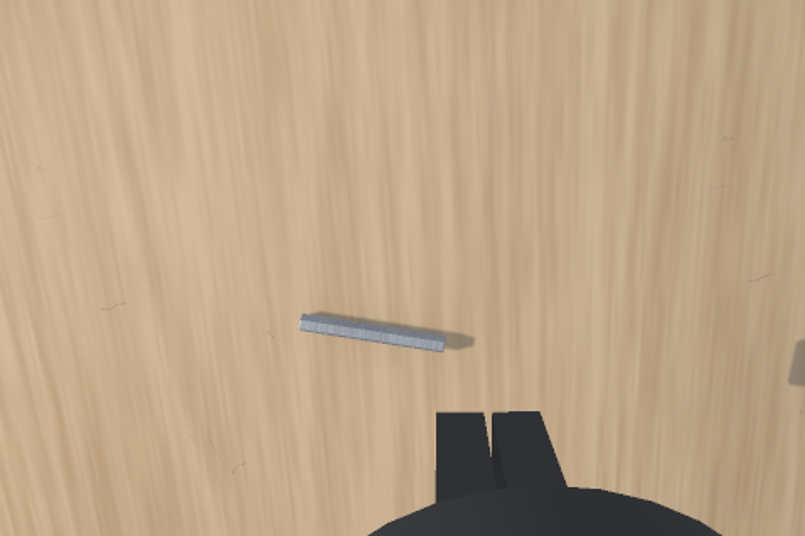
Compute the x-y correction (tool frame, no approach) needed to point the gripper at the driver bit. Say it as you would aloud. left by three centimetres and up by one centimetre
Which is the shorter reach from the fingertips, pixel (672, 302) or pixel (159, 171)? pixel (672, 302)
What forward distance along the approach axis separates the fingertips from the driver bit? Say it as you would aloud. five centimetres
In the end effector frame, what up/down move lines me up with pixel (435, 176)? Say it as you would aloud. up by six centimetres
